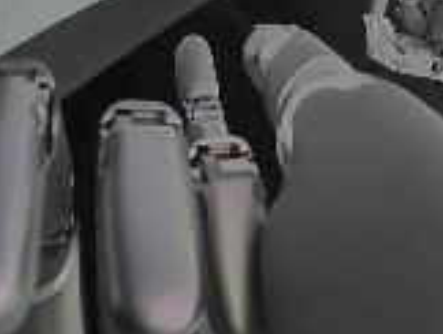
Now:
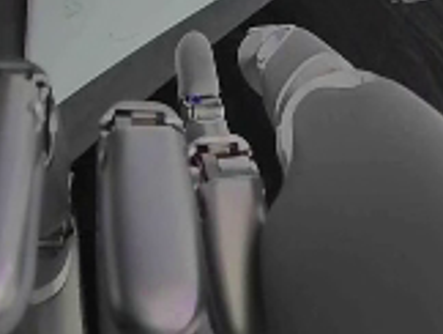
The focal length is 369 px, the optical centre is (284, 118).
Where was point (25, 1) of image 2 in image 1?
out of view
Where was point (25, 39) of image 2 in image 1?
out of view
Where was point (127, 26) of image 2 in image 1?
out of view
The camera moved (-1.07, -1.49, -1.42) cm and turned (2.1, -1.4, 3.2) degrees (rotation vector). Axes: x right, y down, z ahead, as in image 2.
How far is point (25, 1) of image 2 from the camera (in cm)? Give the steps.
Same point in image 1: out of view, so can't triangulate
Estimated depth: about 13.8 cm
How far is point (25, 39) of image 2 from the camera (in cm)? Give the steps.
Same point in image 1: out of view, so can't triangulate
Estimated depth: about 15.2 cm
